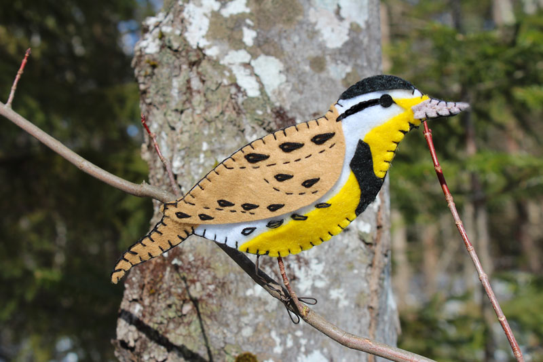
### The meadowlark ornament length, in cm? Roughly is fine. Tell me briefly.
From one end to the other, the meadowlark ornament is roughly 13 centimeters.

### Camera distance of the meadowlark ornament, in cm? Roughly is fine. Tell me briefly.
Relative to the camera, the meadowlark ornament sits at a depth of 20 centimeters.

